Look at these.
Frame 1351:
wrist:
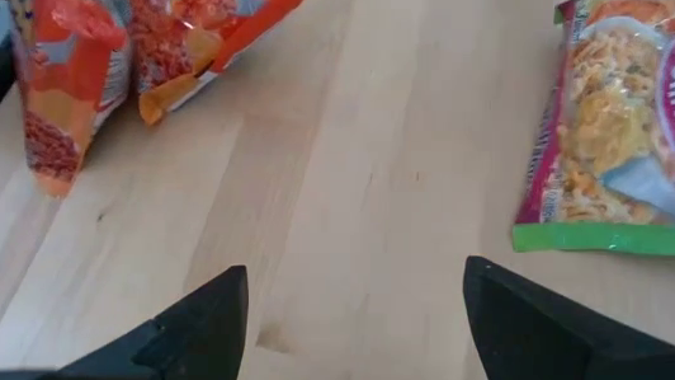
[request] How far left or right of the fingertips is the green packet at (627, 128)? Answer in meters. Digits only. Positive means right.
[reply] 0.122
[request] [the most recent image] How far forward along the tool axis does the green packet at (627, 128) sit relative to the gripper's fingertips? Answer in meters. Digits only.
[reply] 0.075
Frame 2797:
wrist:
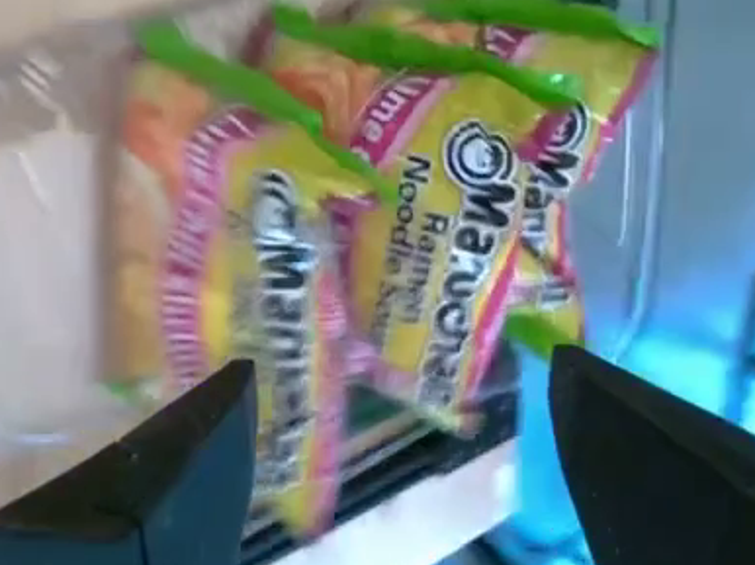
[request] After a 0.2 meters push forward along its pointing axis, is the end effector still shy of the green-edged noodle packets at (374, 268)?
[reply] no
